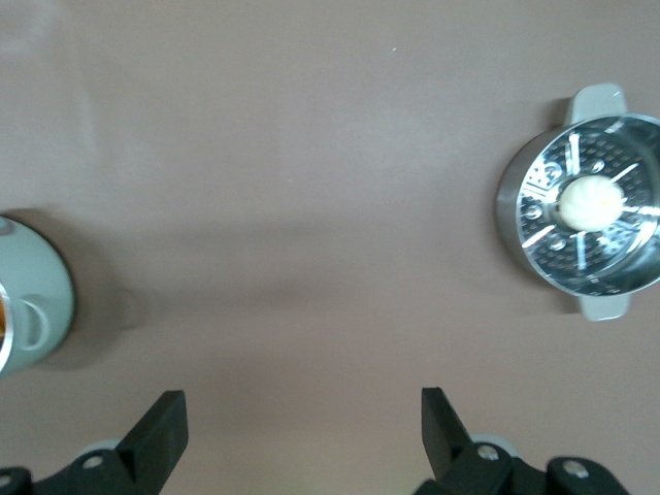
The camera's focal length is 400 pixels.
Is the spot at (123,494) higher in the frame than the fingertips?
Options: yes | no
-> no
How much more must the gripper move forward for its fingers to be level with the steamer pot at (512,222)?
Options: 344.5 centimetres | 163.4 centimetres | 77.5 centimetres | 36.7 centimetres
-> 36.7 centimetres
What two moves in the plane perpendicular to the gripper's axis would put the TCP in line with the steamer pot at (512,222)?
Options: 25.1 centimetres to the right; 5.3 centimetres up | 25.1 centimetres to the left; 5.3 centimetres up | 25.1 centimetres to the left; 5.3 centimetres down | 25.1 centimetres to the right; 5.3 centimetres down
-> 25.1 centimetres to the right; 5.3 centimetres up
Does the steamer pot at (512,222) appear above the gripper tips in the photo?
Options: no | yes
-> yes
